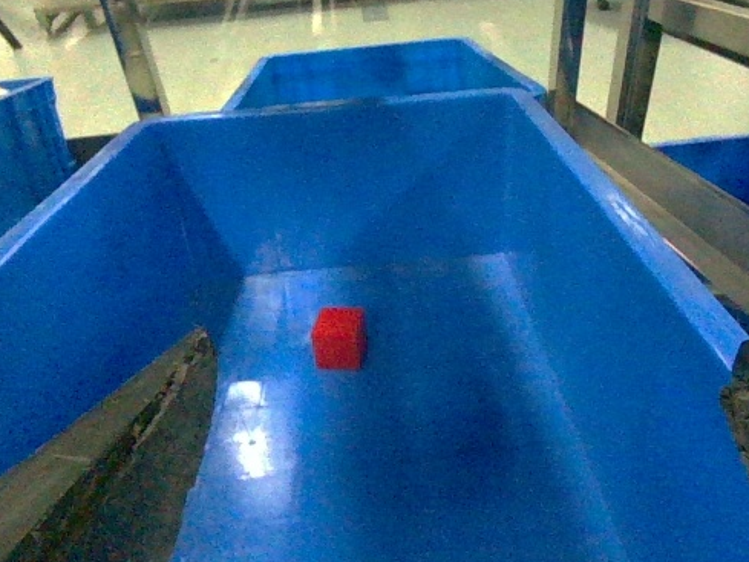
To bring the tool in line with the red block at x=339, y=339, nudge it left.
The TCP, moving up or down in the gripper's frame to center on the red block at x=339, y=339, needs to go 24.8 cm down.
